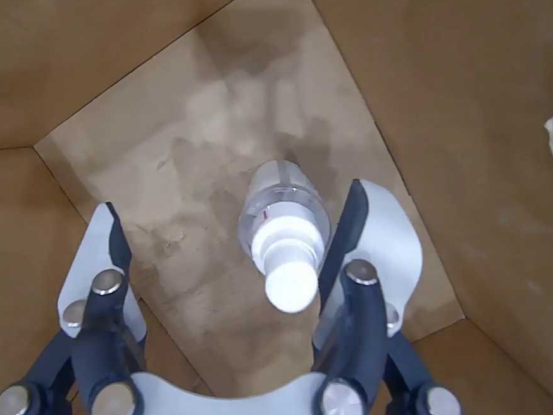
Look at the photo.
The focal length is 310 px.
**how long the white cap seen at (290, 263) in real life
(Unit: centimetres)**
2.0 cm.

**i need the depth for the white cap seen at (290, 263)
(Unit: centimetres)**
8.5 cm.

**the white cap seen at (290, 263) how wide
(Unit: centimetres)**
1.4 cm.

